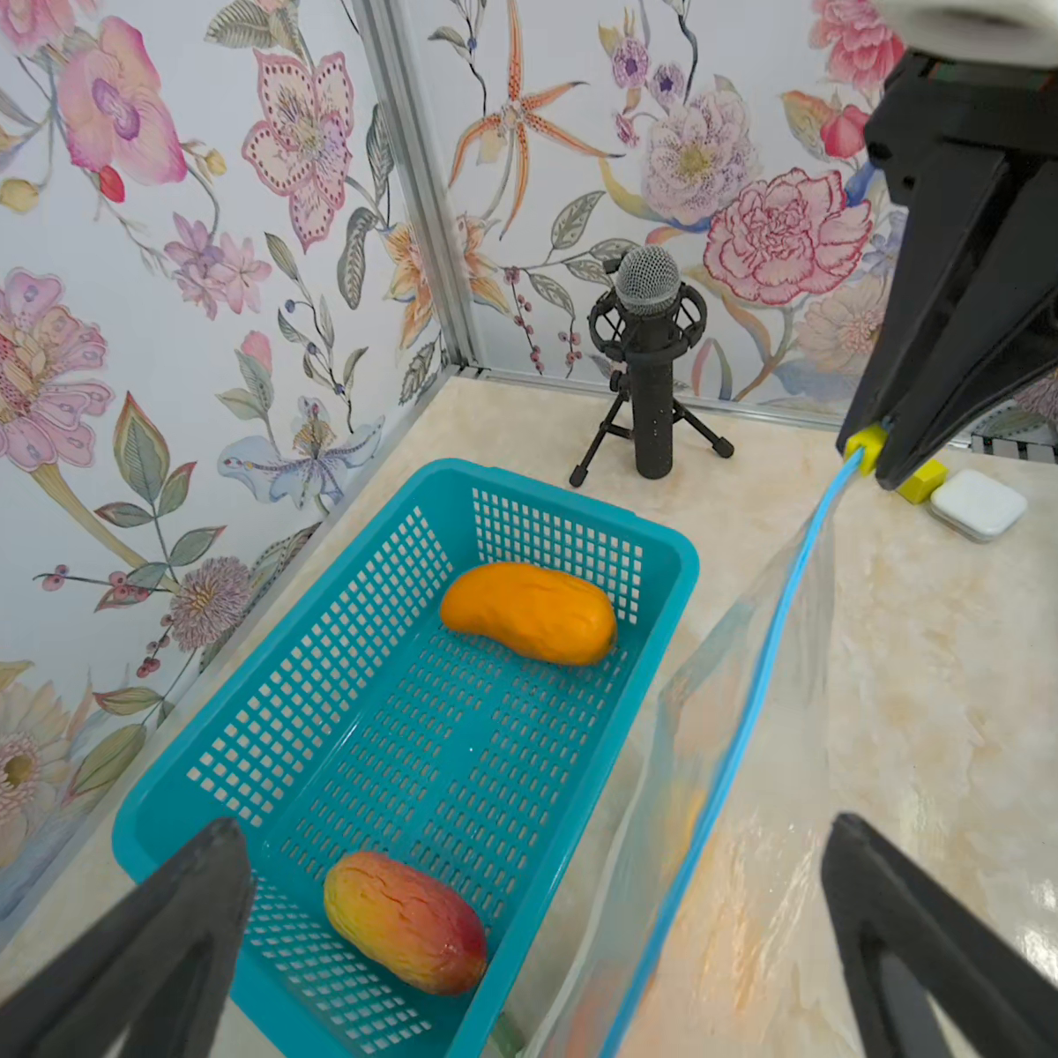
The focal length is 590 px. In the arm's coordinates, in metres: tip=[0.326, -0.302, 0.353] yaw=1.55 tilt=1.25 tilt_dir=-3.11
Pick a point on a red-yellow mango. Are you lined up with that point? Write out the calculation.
Red-yellow mango: at (404, 921)
Where the gripper would land if it went straight down: (634, 1056)
Offset right in the image ≈ -0.124 m
Offset up in the image ≈ 0.053 m
Image right, in the arm's axes = (cos(yaw), sin(yaw)) = (cos(1.55), sin(1.55)) = (0.021, 1.000)
Image up, in the arm's axes = (-sin(yaw), cos(yaw)) = (-1.000, 0.021)
Move = offset right * image right + offset up * image up = -0.124 * (0.021, 1.000) + 0.053 * (-1.000, 0.021) = (-0.056, -0.123) m
Goal = tip + move = (0.326, -0.302) + (-0.056, -0.123) = (0.270, -0.425) m
Distance to move = sqrt((-0.056)^2 + (-0.123)^2) = 0.135 m
Lined up (within 0.02 m)? 0.135 >= 0.02, so no
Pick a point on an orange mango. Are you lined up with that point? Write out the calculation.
Orange mango: at (528, 614)
Where the gripper would land if it went straight down: (634, 1056)
Offset right in the image ≈ -0.052 m
Offset up in the image ≈ 0.243 m
Image right, in the arm's axes = (cos(yaw), sin(yaw)) = (cos(1.55), sin(1.55)) = (0.021, 1.000)
Image up, in the arm's axes = (-sin(yaw), cos(yaw)) = (-1.000, 0.021)
Move = offset right * image right + offset up * image up = -0.052 * (0.021, 1.000) + 0.243 * (-1.000, 0.021) = (-0.244, -0.047) m
Goal = tip + move = (0.326, -0.302) + (-0.244, -0.047) = (0.082, -0.349) m
Distance to move = sqrt((-0.244)^2 + (-0.047)^2) = 0.248 m
Lined up (within 0.02 m)? 0.248 >= 0.02, so no
